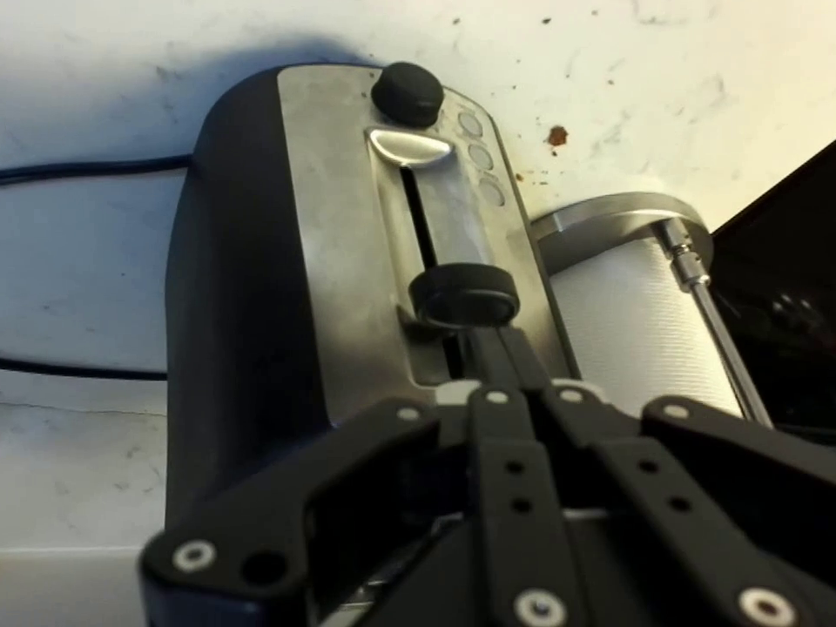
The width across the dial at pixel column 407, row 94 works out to 28 millimetres.
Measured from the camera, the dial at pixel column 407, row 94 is 249 millimetres away.
